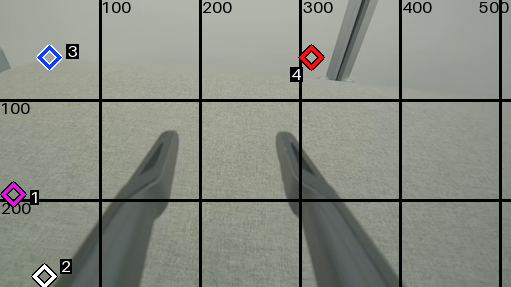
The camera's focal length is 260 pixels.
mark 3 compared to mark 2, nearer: Mark 2
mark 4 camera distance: 66.7 cm
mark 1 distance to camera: 17.9 cm
